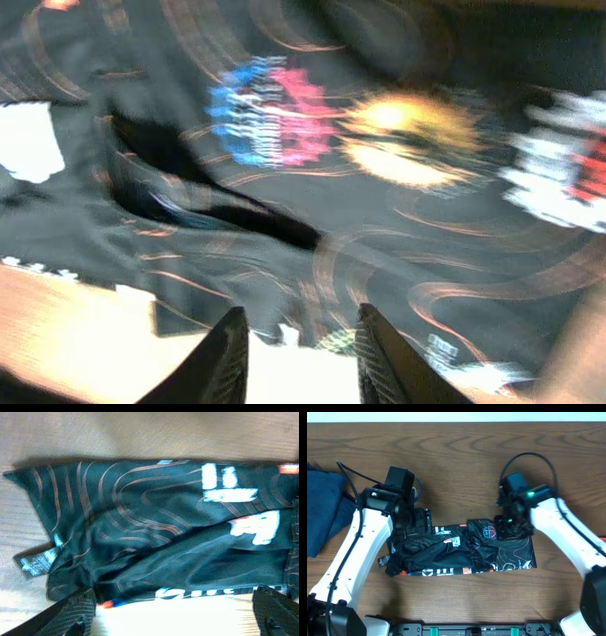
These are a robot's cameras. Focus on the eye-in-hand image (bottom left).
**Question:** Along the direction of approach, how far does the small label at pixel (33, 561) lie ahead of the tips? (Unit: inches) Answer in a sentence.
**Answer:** The forward offset of the small label at pixel (33, 561) from the gripper's fingertips along the tool axis is 4in.

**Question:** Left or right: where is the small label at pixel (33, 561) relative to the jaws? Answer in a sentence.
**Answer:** Horizontally, the small label at pixel (33, 561) is offset from the gripper to the left.

